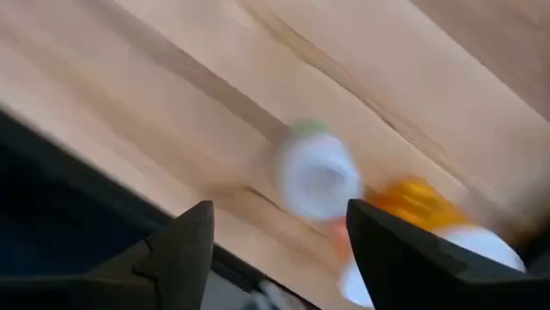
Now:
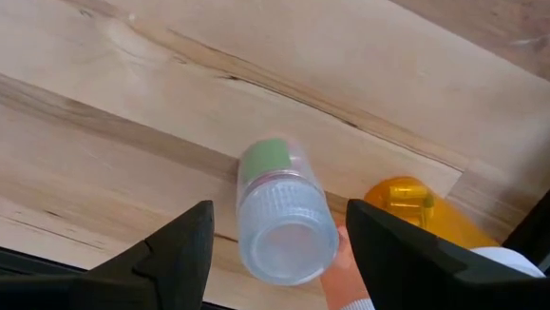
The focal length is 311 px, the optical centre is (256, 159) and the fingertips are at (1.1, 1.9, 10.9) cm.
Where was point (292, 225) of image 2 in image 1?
[321, 168]
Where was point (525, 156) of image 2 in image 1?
[526, 189]
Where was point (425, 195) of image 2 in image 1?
[434, 197]
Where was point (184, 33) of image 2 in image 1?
[282, 18]
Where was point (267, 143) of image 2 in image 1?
[313, 125]
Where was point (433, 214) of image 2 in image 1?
[437, 215]
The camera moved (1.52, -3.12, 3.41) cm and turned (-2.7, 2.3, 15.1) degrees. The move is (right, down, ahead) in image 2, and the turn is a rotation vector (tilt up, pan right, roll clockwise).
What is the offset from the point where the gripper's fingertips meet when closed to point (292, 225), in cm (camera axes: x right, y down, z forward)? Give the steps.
Same point in image 1: (321, 168)
Lens distortion: small
With the camera's turn undone = (321, 168) rotated by (2.7, -2.3, -15.1) degrees = (306, 138)
Disparity in y = 138 - 225 = -87 px
Pixels from centre = 138 - 159 = -21 px
Depth = (focal length * move down - pixels from centre * move ahead) / disparity = (311 * (-3.12) - (-21) * 3.41) / (-87) = (-970.32 - (-71.61)) / (-87) = -898.71 / (-87) = 10.3 cm
Right of the camera = (x - centre x) * depth / focal length = (292 - 256) * 10.3 / 311 = 1.2 cm
Down from the camera = (y - centre y) * depth / focal length = (225 - 159) * 10.3 / 311 = 2.2 cm
Offset = (right, down, depth) - fingertips = (1.2, 2.2, 10.3) - (1.1, 1.9, 10.9) = (0.1, 0.3, -0.6) cm
Between the fingers? yes
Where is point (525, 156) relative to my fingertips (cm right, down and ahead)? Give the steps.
Same point in image 1: (526, 189)
Lens distortion: small
With the camera's turn undone = (526, 189) rotated by (2.7, -2.3, -15.1) degrees = (502, 106)
Disparity in y = 106 - 156 = -50 px
Pixels from centre = 106 - 159 = -53 px
Depth = (focal length * move down - pixels from centre * move ahead) / disparity = (311 * (-3.12) - (-53) * 3.41) / (-50) = (-970.32 - (-180.73)) / (-50) = -789.59 / (-50) = 15.8 cm
Right of the camera: about 13.9 cm
Down from the camera: about -0.1 cm
Offset = (right, down, depth) - fingertips = (13.9, -0.1, 15.8) - (1.1, 1.9, 10.9) = (12.8, -2.0, 4.9) cm
Between the fingers? no
